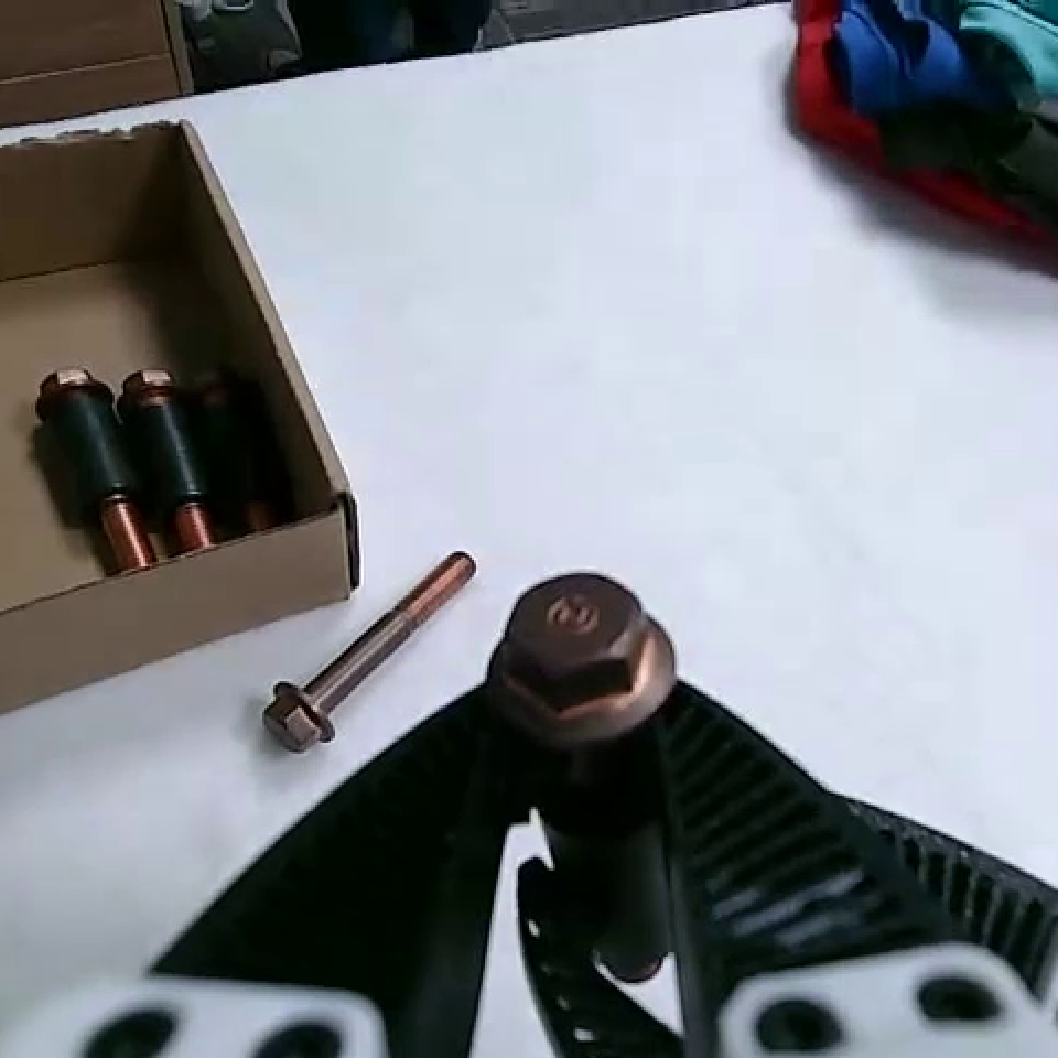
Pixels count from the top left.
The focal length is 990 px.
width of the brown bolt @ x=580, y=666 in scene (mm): 21
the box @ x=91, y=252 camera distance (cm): 34.9
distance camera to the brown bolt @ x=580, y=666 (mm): 119
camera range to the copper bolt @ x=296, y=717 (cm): 26.2
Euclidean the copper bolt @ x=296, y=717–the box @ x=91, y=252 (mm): 198
